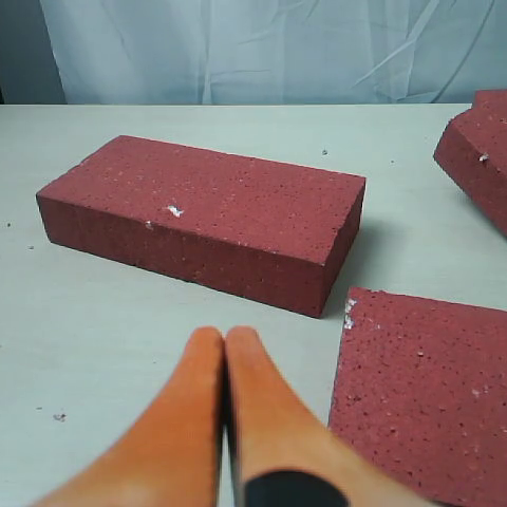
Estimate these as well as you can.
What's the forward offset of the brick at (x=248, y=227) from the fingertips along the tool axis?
roughly 243 millimeters
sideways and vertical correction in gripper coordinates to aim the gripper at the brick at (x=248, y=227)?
19 millimeters right, then 55 millimeters down
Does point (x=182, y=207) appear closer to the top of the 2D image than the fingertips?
yes
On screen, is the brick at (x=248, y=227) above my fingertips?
yes
